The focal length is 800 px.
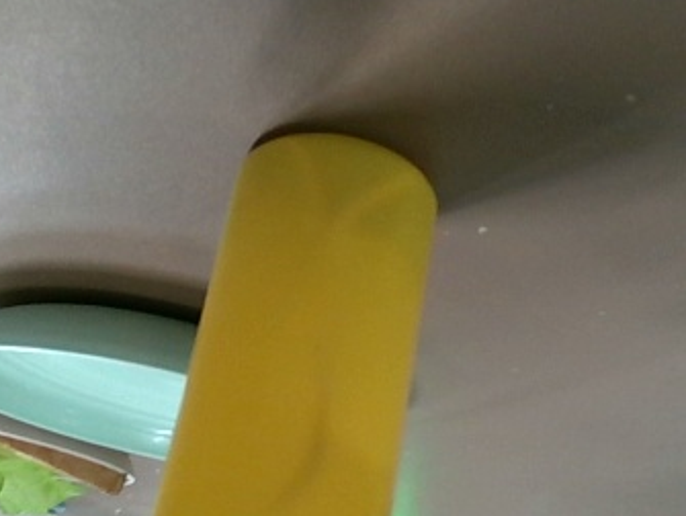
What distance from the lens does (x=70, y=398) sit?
0.405 m

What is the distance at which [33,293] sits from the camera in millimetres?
292

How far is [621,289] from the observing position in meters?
0.208

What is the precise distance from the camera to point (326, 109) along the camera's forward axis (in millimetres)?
159

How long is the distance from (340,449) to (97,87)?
0.293 feet

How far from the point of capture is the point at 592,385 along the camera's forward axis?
0.922ft

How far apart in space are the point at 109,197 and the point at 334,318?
0.299ft

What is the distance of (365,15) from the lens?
0.436ft

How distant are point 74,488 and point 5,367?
24.8 centimetres

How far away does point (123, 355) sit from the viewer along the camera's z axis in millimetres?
257

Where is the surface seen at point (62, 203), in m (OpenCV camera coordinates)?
(-0.078, -0.015, 0.217)

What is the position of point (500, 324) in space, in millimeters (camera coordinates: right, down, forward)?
(48, 20, 244)

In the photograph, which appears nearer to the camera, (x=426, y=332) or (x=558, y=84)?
(x=558, y=84)

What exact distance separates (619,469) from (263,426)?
0.977 feet

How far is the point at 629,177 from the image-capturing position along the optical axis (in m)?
0.162

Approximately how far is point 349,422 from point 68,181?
108mm

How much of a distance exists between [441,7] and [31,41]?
0.081 metres

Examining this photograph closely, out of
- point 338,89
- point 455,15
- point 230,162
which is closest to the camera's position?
point 455,15

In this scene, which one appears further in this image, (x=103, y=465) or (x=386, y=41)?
(x=103, y=465)

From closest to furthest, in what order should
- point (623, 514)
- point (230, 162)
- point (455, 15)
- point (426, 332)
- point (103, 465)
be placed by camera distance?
point (455, 15) < point (230, 162) < point (426, 332) < point (623, 514) < point (103, 465)

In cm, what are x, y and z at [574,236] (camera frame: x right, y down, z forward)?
(5.4, -0.5, 18.8)

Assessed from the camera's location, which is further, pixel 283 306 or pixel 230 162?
pixel 230 162

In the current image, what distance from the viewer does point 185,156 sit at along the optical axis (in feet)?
0.605
